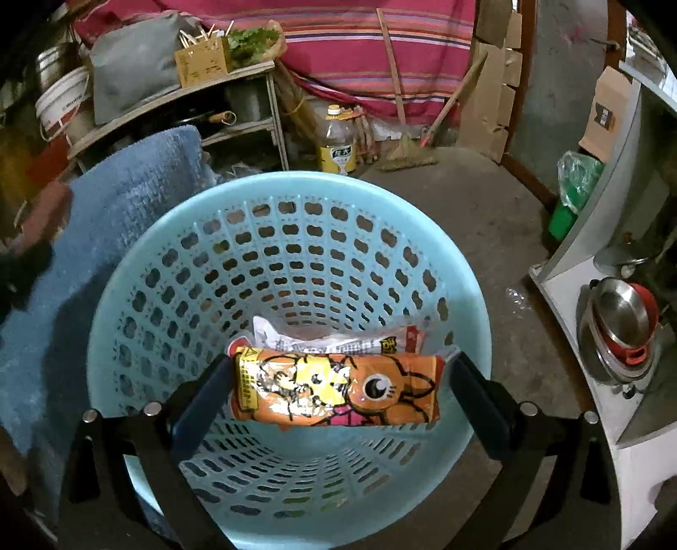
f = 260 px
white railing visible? No.
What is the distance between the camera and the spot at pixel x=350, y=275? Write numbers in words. Twenty-six centimetres.
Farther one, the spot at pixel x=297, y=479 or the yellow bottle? The yellow bottle.
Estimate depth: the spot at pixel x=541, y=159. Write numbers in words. Ninety-one centimetres.
